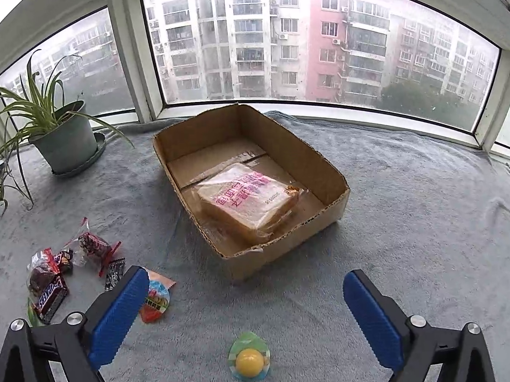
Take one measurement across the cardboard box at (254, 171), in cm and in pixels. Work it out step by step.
Physical size ≈ 18.3 cm
Endpoints: (188, 214), (303, 141)
Size in the image = √((303 - 188)² + (214 - 141)²) = 136 px
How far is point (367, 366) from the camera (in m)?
0.17
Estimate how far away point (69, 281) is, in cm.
24.7
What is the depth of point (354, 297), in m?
0.09
